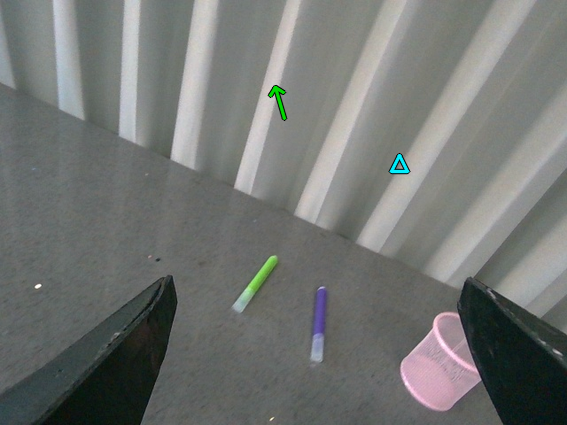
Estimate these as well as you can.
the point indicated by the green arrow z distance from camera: 60.9 cm
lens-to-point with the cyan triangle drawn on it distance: 64.9 cm
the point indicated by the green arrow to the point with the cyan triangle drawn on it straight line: 26.1 cm
